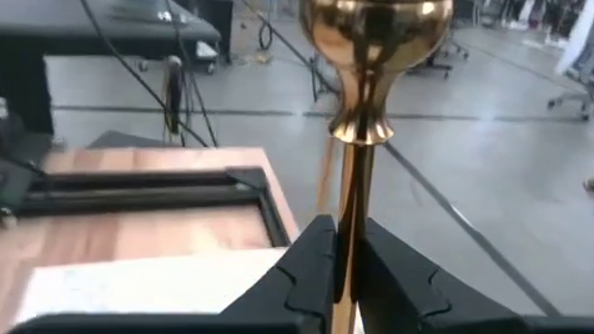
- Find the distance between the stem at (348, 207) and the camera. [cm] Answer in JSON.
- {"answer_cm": 9.2}
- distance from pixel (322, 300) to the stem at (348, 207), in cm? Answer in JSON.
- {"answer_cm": 3.2}
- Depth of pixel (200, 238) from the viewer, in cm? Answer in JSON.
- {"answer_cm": 52.7}
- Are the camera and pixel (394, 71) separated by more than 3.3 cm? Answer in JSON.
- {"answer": true}
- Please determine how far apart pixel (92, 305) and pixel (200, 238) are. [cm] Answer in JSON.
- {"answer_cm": 27.0}
